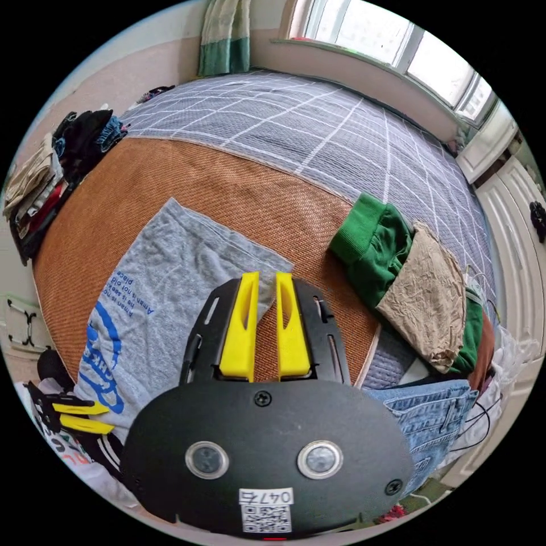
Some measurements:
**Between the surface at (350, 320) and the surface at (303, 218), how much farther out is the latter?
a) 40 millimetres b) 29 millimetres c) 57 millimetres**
a

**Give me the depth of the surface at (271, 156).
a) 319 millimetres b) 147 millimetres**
a

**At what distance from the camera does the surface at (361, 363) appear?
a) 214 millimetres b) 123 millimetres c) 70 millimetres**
a

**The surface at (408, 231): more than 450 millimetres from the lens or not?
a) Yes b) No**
b

